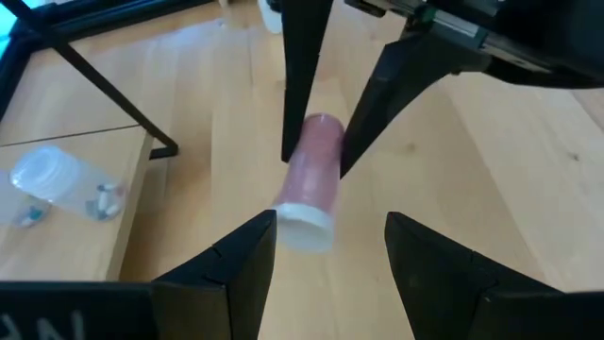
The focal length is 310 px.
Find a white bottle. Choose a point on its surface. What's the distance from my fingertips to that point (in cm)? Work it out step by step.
Where the fingertips would meet: at (333, 226), depth ~ 11.0 cm
White bottle: at (51, 175), depth ~ 18.6 cm
Ahead = object depth - fingertip depth = 18.6 - 11.0 = 7.6 cm
Right of the fingertips ~ -16.6 cm
Down from the fingertips ~ -1.8 cm
Straight-line distance = sqrt(ahead**2 + right**2 + down**2) = sqrt(7.6**2 + (-16.6)**2 + (-1.8)**2) = 18.3 cm
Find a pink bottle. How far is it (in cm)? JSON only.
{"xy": [305, 202], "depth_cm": 11.5}
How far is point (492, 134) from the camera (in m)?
0.257
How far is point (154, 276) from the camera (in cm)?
25.4
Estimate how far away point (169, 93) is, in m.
0.358
